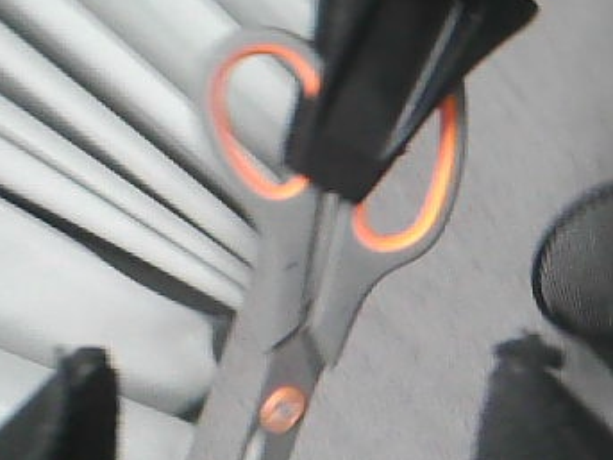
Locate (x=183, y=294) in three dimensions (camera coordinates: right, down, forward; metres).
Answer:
(-0.111, 0.057, 0.796)

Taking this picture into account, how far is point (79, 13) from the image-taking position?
0.731 meters

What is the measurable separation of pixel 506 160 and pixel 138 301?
1.079ft

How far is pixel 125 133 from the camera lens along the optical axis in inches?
29.88

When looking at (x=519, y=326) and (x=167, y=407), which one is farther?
(x=167, y=407)

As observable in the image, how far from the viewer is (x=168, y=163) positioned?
795mm

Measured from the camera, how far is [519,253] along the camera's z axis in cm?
60.8

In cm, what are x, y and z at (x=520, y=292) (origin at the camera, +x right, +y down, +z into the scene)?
(14.1, 4.1, 58.7)

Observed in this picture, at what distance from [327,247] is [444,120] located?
46 mm

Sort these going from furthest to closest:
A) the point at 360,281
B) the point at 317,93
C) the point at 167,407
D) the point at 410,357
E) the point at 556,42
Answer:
the point at 167,407
the point at 556,42
the point at 410,357
the point at 360,281
the point at 317,93

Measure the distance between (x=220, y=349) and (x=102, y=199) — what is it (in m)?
0.182

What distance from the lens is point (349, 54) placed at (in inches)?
8.64

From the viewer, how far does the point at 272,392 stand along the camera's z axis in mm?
228

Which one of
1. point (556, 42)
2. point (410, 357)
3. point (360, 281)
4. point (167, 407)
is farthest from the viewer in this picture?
point (167, 407)

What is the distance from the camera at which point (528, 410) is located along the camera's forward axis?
97 mm

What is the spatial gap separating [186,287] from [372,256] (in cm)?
57.3

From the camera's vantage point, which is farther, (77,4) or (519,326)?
(77,4)

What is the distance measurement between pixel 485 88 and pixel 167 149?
295mm

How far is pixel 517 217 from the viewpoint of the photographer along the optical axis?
629 millimetres

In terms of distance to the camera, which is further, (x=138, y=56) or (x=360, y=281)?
(x=138, y=56)

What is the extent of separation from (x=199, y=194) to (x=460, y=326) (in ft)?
1.015

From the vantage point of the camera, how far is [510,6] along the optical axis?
8.58 inches

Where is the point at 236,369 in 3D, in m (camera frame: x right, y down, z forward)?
(-0.058, 0.115, 0.740)
